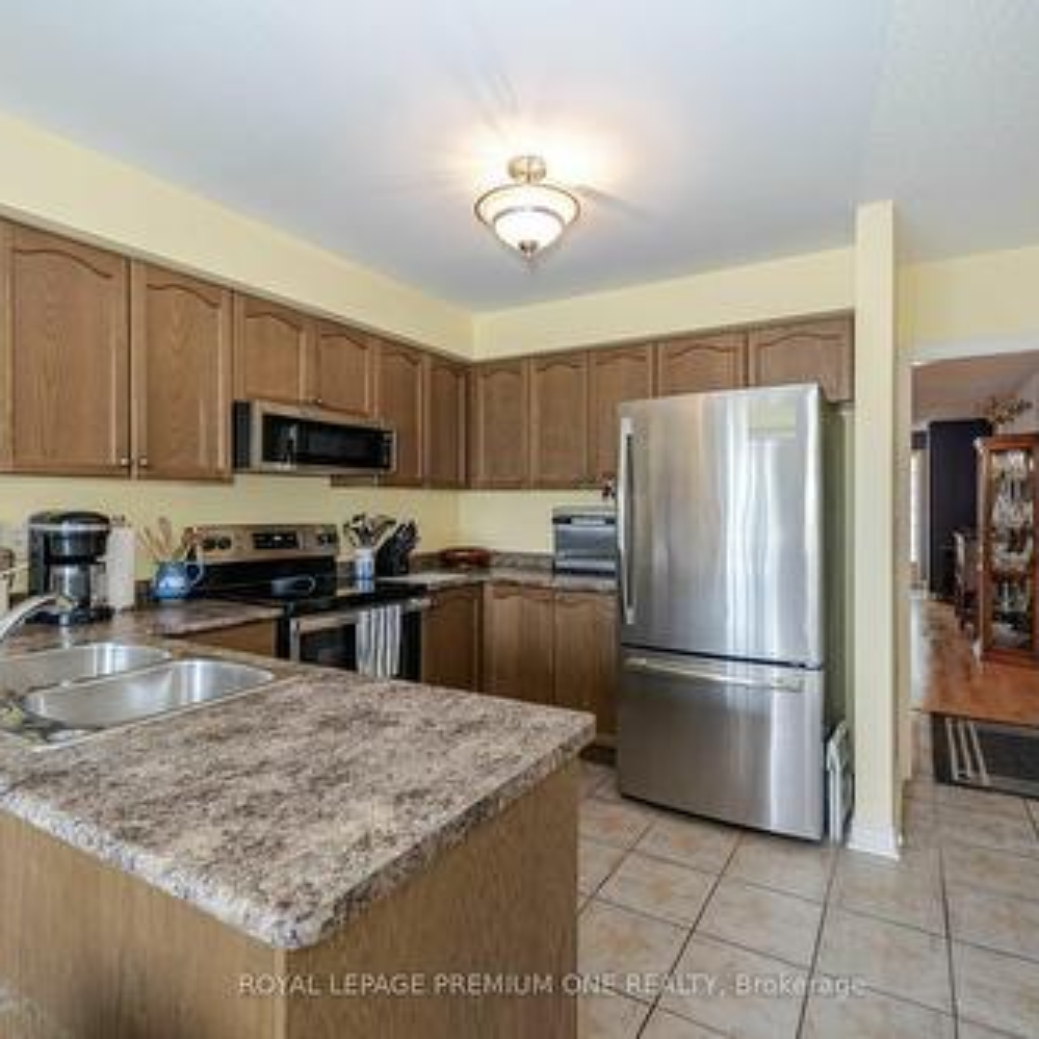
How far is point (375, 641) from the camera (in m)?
2.799
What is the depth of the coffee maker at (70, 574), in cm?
217.5
